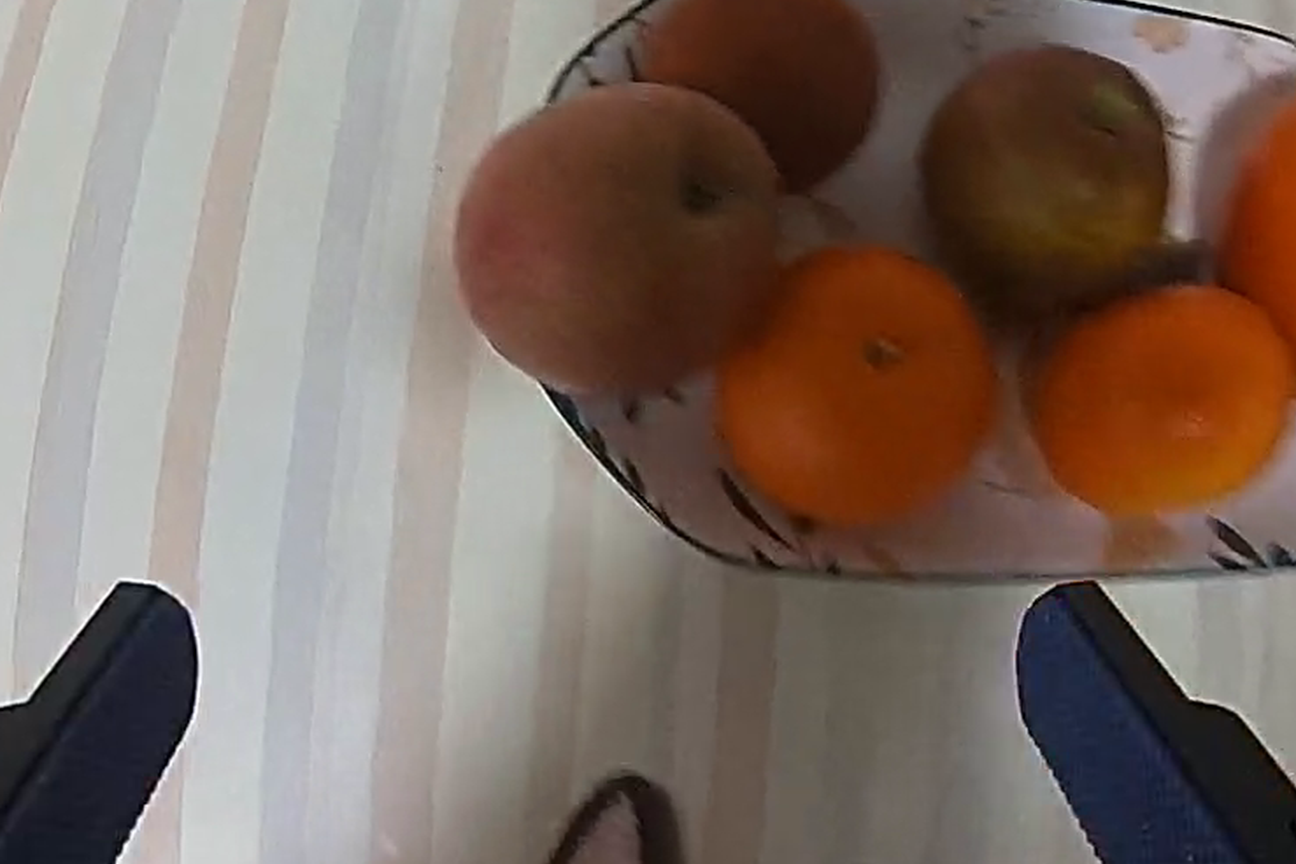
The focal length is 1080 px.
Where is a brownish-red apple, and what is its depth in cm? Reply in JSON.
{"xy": [616, 228], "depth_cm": 19.5}
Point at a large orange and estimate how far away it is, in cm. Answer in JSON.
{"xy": [860, 395], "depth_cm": 21.6}
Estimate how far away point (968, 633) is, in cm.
25.7
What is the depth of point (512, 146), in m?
0.206
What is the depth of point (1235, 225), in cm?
23.6
